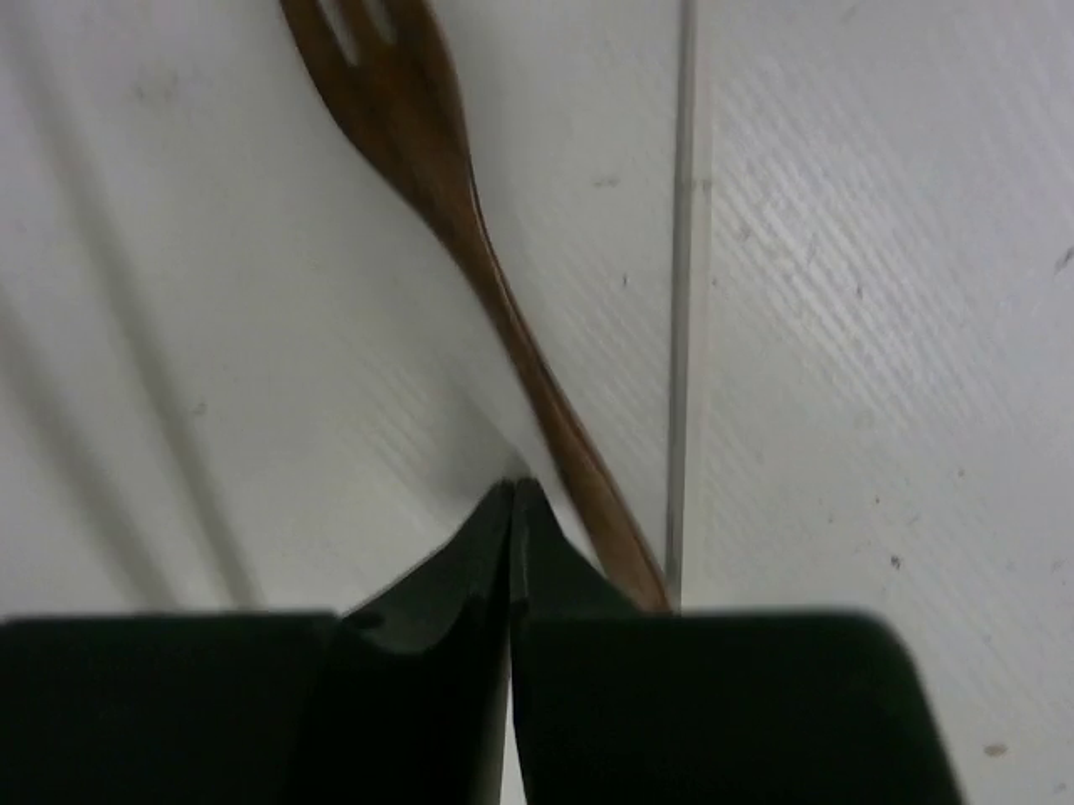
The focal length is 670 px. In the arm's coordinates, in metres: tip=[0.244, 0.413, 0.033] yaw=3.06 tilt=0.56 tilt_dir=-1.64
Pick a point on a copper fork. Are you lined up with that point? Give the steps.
Copper fork: pixel (489, 285)
Where the gripper would land: (517, 490)
Error right in the picture ≈ -0.004 m
Error up in the picture ≈ 0.047 m
Picture right, in the arm's axes = (cos(yaw), sin(yaw)) = (cos(3.06), sin(3.06)) = (-0.997, 0.082)
Picture up, in the arm's axes = (-sin(yaw), cos(yaw)) = (-0.082, -0.997)
Move = error right * picture right + error up * picture up = -0.004 * (-0.997, 0.082) + 0.047 * (-0.082, -0.997) = (0.000, -0.047) m
New position = tip + move = (0.244, 0.413) + (0.000, -0.047) = (0.244, 0.366) m
Distance to move = sqrt(0.000^2 + (-0.047)^2) = 0.047 m
Lined up (within 0.02 m)? 0.047 >= 0.02, so no
